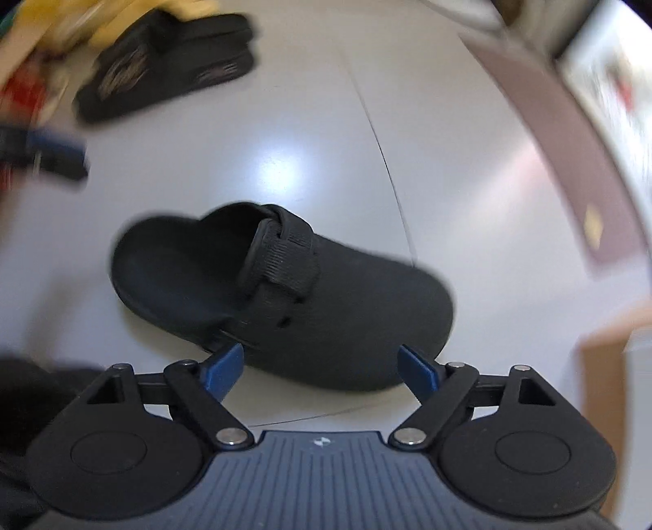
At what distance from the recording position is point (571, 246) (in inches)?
14.02

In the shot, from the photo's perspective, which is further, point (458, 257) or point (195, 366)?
point (458, 257)

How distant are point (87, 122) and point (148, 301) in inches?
12.90

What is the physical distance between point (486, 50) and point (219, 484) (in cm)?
85.8

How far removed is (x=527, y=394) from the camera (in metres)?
0.075

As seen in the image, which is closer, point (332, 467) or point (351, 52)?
point (332, 467)

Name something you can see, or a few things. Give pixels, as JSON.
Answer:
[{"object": "black strapped clog", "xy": [285, 302]}]

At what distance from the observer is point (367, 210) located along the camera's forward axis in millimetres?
316

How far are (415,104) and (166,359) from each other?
45.7 cm

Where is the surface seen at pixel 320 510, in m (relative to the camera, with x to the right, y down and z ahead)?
(-0.001, 0.038, 0.038)

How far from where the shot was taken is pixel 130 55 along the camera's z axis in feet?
0.820

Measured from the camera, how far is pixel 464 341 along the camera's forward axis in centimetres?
28.9

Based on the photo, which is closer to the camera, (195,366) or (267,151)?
(195,366)

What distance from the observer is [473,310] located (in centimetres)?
30.1

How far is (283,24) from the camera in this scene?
0.417 metres

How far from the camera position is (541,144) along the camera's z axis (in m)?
0.415

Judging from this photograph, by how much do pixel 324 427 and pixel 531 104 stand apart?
706mm

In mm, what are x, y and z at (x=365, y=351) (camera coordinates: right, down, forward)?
(31, 56, 224)
